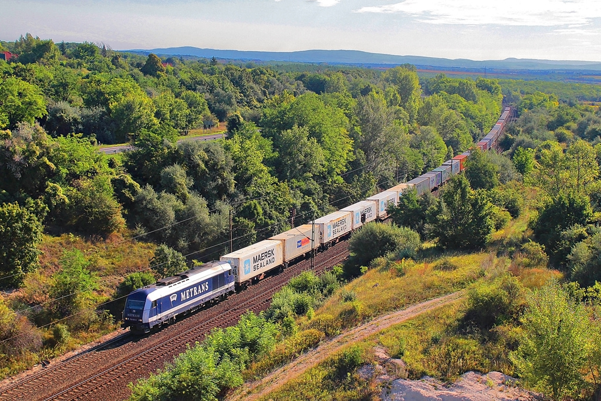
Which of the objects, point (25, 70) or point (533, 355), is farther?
point (25, 70)

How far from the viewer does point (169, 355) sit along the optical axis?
26938mm

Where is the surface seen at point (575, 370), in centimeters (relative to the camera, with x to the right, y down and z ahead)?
(897, 554, 1595)

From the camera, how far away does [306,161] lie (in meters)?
60.0

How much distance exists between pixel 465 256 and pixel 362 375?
1641 centimetres

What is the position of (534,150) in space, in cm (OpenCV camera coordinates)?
(3805, -809, 7931)

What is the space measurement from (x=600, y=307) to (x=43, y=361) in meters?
27.4

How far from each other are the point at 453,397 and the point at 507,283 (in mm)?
7537

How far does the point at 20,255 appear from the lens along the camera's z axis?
101 ft

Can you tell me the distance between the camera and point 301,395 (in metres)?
19.8

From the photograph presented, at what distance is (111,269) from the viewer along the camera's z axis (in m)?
36.4

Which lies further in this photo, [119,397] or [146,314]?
[146,314]

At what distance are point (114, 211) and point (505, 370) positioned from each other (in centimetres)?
3076

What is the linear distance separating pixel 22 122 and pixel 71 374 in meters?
25.9

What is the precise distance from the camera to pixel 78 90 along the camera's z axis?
6612 cm

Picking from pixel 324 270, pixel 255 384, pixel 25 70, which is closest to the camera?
pixel 255 384

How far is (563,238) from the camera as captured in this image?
3102 centimetres

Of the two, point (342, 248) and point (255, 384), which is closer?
point (255, 384)

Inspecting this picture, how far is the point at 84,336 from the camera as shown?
29969 mm

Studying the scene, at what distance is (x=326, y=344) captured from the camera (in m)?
23.8

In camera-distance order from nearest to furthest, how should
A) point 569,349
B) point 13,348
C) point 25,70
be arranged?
point 569,349 → point 13,348 → point 25,70

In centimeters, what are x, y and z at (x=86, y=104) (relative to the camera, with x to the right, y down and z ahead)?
(-2790, -1255, 6375)

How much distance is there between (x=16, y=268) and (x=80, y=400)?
12.1 meters
